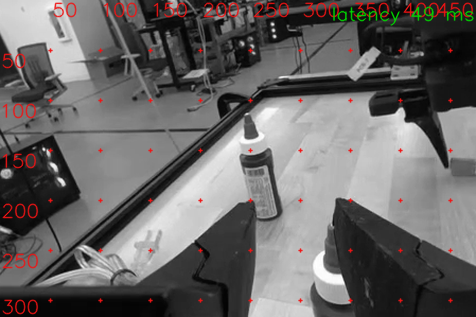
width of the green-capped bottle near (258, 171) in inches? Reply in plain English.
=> Probably around 1.3 inches.
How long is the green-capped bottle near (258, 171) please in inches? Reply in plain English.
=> I make the green-capped bottle near (258, 171) about 4.8 inches.
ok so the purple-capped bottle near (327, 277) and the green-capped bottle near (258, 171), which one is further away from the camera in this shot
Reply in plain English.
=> The green-capped bottle, by depth.
